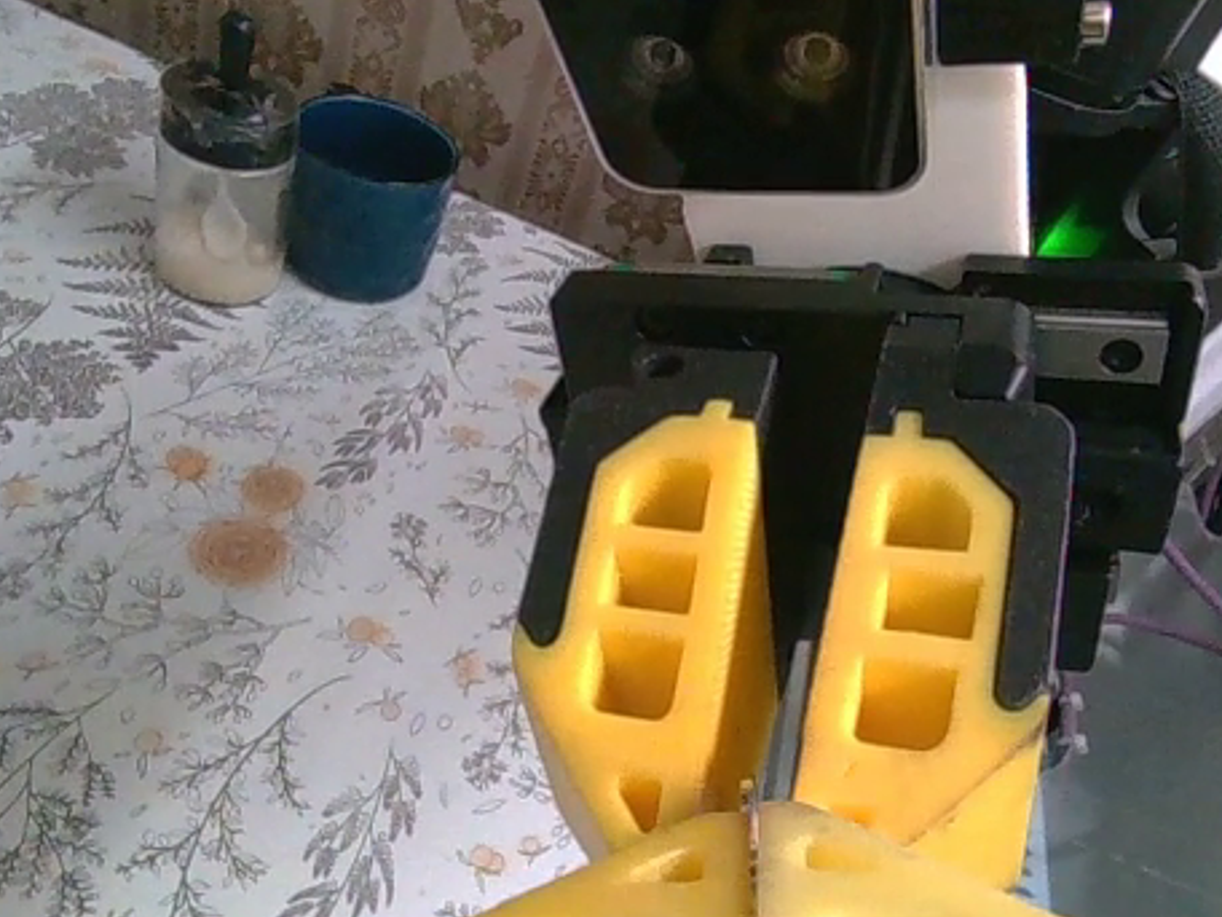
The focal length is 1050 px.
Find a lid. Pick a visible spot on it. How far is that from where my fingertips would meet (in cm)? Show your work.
Where the fingertips would meet: pixel (755, 863), depth ≈ 9.4 cm
Lid: pixel (229, 116), depth ≈ 49.3 cm
Forward = object depth - fingertip depth = 49.3 - 9.4 = 39.9 cm
Right of the fingertips ≈ -24.3 cm
Down from the fingertips ≈ -20.8 cm
Distance = √(forward² + right² + down²) = √(39.9² + (-24.3)² + (-20.8)²) = 51.1 cm
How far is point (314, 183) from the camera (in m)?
0.546
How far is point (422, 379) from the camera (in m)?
0.581
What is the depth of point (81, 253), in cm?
54.8
